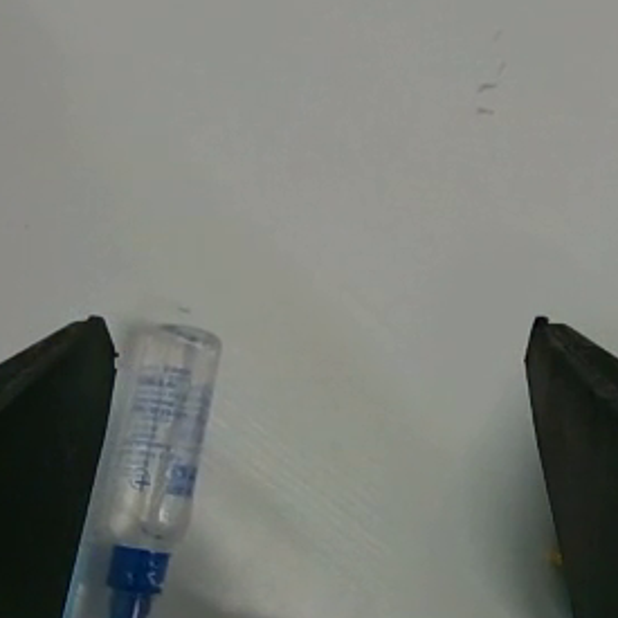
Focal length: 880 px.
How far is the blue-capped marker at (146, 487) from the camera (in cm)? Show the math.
Real size: about 3.6 cm
Opposite edges: (106, 482), (193, 494)
Apparent size = sqrt((193 - 106)^2 + (494 - 482)^2) = 88 px
Depth = focal length * real size / apparent size = 880 * 3.6 / 88 = 36.0 cm
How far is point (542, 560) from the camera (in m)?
0.474
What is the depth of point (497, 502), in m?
0.467
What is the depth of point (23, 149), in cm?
37.7
